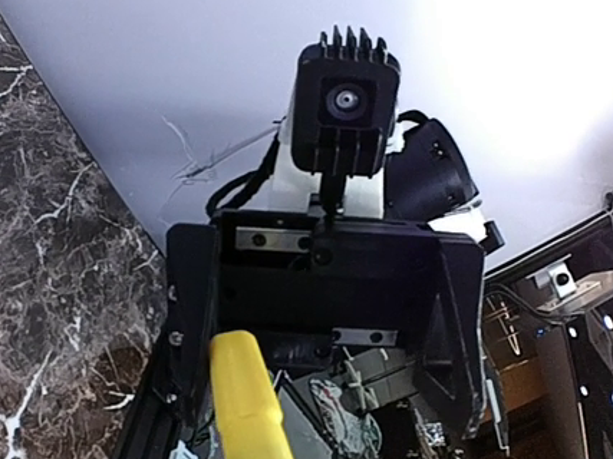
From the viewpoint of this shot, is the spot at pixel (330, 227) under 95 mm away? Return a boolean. False
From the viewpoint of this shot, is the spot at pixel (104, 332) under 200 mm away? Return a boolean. False
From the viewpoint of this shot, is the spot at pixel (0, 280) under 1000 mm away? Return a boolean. True
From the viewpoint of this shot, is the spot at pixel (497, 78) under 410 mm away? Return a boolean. False
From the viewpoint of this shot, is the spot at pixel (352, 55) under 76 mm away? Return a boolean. False
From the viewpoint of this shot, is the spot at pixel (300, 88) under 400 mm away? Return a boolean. True
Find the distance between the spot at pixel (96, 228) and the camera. Close to 612 mm.
